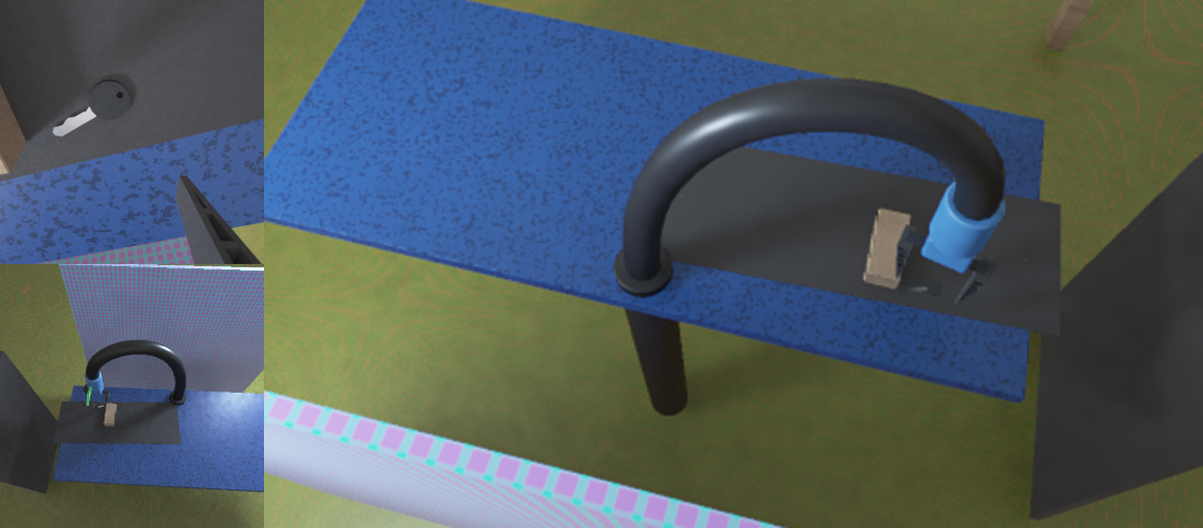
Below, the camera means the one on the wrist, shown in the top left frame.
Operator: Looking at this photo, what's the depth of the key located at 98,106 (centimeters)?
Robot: ~14.0cm
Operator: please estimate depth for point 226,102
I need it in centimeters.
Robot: ~15.2cm
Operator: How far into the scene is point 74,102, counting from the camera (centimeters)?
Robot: ~14.1cm
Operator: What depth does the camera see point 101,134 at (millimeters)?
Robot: ~153mm
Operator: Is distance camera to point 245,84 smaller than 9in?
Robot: Yes
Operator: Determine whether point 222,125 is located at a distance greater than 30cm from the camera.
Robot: No
